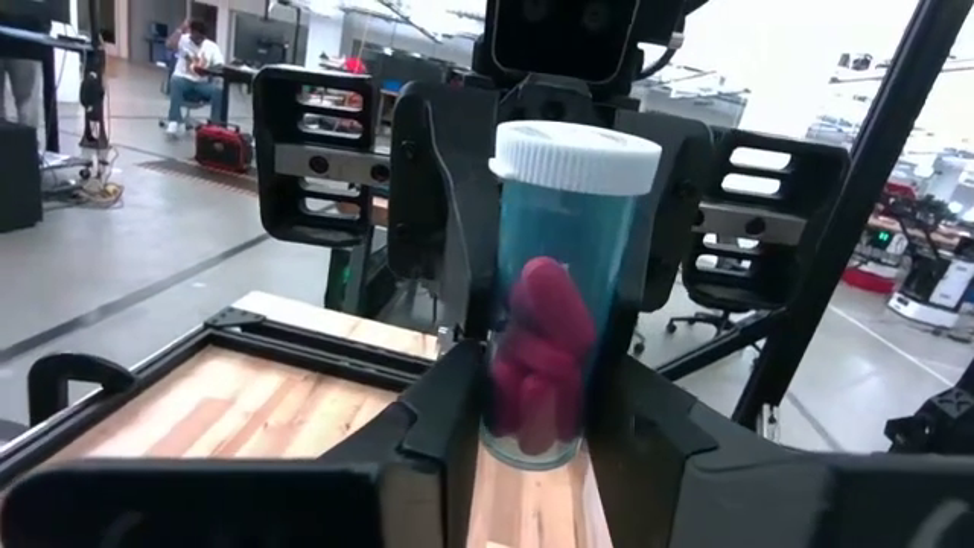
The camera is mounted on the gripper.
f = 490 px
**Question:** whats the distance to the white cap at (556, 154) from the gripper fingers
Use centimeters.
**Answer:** 4.9 cm.

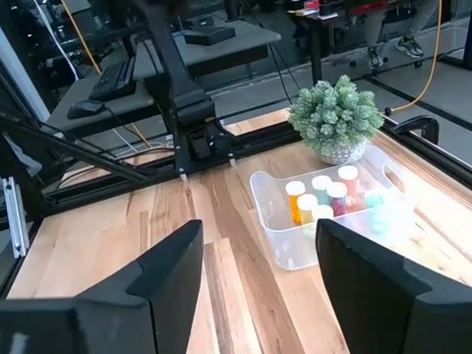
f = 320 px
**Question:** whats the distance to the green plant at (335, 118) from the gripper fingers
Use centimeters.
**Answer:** 44.0 cm.

